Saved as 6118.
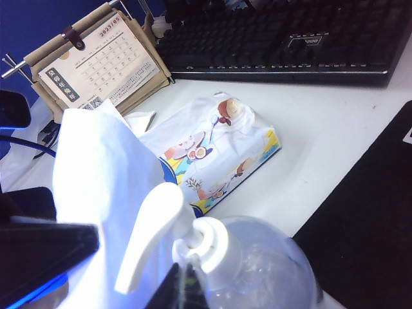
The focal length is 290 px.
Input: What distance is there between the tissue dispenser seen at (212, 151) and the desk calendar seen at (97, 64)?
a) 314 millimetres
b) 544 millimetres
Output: a) 314 millimetres
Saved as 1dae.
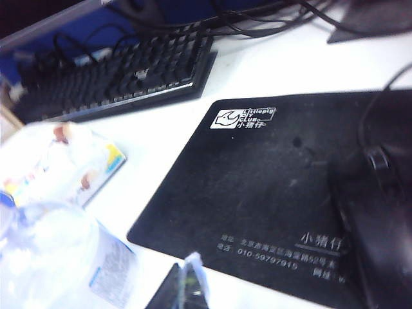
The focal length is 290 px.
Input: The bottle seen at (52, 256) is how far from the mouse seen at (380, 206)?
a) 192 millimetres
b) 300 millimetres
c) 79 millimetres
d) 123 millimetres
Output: a) 192 millimetres
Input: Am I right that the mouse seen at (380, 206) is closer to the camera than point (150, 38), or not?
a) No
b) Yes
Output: b) Yes
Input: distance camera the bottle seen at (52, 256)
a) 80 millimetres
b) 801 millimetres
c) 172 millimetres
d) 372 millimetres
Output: c) 172 millimetres
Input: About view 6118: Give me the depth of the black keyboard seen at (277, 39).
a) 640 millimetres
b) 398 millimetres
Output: b) 398 millimetres
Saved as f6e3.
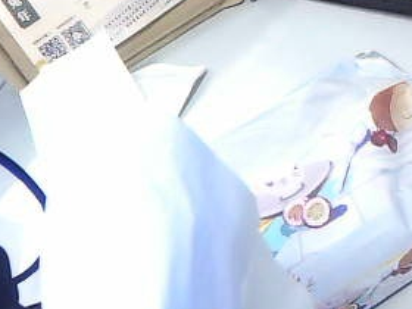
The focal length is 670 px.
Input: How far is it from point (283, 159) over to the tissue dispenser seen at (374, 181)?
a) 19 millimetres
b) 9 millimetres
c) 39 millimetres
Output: c) 39 millimetres
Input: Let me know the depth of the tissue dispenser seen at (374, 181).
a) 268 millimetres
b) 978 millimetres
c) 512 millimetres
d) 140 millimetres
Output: a) 268 millimetres
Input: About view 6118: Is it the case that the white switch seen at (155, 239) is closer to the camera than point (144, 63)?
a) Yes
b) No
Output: a) Yes
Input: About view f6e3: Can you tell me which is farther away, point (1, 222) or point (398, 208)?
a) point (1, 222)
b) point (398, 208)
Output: a) point (1, 222)
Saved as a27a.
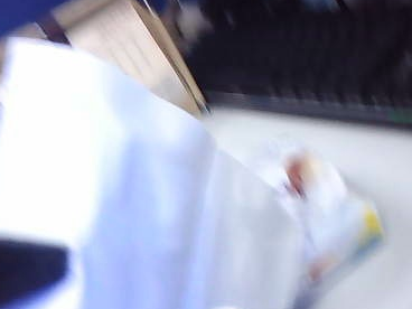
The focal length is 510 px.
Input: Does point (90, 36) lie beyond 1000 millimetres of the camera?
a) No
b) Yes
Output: a) No
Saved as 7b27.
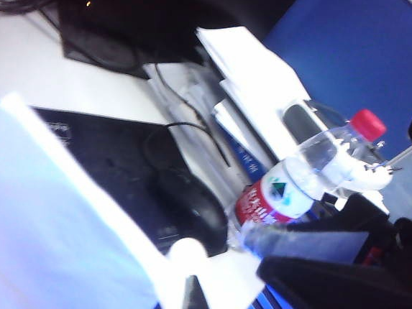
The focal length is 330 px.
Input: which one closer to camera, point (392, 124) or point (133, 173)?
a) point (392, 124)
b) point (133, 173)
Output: b) point (133, 173)
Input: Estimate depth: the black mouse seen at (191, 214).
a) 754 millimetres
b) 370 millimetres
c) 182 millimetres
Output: b) 370 millimetres
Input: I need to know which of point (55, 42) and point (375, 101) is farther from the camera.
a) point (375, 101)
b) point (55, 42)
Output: a) point (375, 101)
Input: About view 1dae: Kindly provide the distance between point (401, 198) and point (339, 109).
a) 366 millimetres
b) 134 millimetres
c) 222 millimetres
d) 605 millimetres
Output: b) 134 millimetres
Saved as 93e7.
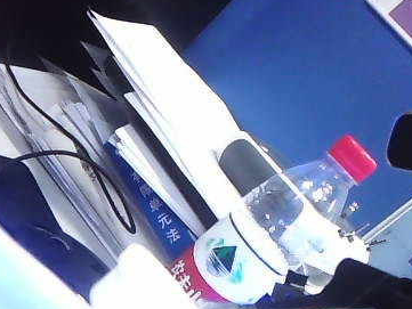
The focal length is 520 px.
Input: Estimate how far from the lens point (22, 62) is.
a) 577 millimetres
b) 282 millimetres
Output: a) 577 millimetres
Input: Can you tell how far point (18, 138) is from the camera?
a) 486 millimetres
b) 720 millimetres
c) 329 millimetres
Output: a) 486 millimetres
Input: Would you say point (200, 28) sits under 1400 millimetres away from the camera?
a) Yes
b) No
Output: a) Yes
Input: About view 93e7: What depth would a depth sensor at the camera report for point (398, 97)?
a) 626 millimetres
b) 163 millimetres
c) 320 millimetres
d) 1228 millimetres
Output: a) 626 millimetres
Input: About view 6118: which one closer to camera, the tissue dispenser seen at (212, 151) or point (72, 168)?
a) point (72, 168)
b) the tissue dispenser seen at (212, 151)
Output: a) point (72, 168)
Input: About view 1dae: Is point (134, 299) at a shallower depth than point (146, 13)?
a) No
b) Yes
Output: b) Yes
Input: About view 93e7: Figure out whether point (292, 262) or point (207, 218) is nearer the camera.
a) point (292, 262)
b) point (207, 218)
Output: a) point (292, 262)
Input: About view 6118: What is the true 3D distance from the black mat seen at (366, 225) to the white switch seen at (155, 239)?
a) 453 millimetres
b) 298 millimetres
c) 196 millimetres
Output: c) 196 millimetres
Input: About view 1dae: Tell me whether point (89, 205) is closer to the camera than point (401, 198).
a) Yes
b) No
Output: b) No
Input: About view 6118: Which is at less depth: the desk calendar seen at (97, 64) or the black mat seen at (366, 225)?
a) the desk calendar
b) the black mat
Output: b) the black mat
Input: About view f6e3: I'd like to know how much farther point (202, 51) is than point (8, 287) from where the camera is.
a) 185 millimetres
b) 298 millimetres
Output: b) 298 millimetres
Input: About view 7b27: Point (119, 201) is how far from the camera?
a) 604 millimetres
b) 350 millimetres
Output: b) 350 millimetres
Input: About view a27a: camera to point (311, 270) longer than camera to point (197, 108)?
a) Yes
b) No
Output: b) No
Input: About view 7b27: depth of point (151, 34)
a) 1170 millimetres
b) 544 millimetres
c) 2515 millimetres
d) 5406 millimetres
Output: b) 544 millimetres
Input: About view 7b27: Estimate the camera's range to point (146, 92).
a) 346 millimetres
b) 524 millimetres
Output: b) 524 millimetres
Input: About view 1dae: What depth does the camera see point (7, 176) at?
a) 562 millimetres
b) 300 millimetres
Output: b) 300 millimetres
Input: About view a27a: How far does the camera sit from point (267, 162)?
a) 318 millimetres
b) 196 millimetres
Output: a) 318 millimetres
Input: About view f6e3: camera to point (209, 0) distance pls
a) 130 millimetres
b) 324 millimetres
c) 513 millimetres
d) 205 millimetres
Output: c) 513 millimetres
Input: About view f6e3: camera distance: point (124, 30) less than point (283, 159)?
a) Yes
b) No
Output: b) No
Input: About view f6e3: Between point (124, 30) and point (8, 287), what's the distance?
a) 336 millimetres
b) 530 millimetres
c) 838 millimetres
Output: a) 336 millimetres
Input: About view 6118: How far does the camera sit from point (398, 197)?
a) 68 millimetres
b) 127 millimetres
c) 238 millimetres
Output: c) 238 millimetres
